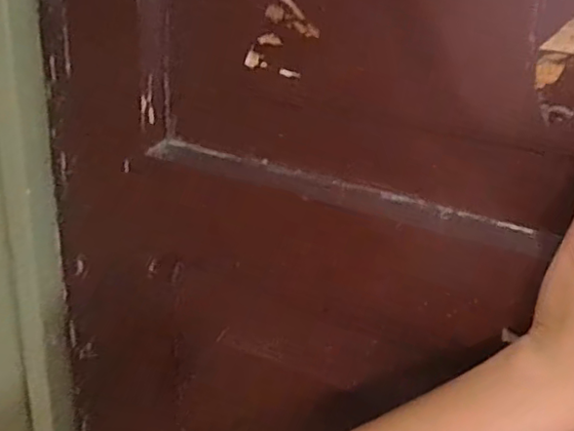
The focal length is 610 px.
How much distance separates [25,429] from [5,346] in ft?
0.333

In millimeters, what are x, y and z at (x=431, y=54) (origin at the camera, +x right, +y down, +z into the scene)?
(144, -160, 583)

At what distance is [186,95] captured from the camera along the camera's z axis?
0.473 metres

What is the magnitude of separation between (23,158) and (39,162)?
1.7 centimetres

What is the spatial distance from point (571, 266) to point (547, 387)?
60 mm

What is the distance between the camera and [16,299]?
2.282ft

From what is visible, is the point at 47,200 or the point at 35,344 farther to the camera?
the point at 35,344

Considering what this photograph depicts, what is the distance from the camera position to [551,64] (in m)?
0.282

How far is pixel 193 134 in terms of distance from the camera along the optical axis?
0.491 meters

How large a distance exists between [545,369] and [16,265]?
0.547 metres

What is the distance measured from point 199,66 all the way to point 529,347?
311 mm

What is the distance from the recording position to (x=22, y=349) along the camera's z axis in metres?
0.717

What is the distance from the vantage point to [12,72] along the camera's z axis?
603mm

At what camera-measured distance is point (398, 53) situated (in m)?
0.574

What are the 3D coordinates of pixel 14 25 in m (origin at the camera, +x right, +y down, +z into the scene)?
(-0.227, -0.165, 0.571)

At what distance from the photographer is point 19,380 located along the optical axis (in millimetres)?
724

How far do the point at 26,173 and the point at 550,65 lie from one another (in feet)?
1.694

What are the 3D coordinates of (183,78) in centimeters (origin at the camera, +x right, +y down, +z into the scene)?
(-7.2, -10.1, 46.5)

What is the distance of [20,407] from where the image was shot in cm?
73.4
